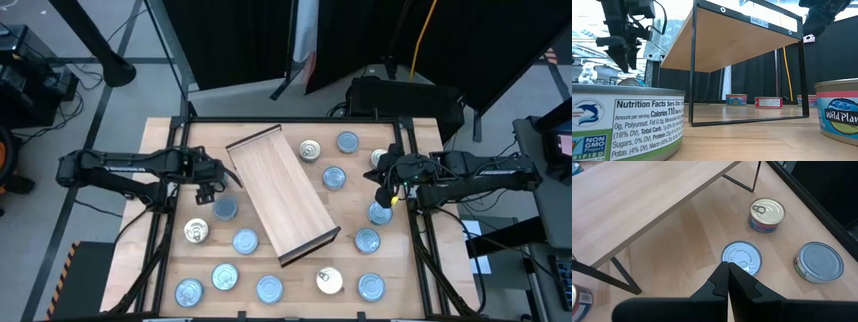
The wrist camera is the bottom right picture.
In which direction and by how much should the end effector translate sideways to align with the grey-lidded tin located at (819, 262)?
(a) 20cm right
(b) 20cm left
Answer:
a
Is the gripper pointing at the light-topped pull-tab tin located at (741, 258) tightly enough, meaning within 4cm?
(a) No
(b) Yes
Answer:
a
The gold-topped tin located at (767, 214) sits on which side of the fingers, left or right?
(a) left
(b) right
Answer:
b
The gold-topped tin located at (767, 214): how far in front of the fingers, along the direction the hand points?
(a) 17cm
(b) 25cm
Answer:
b
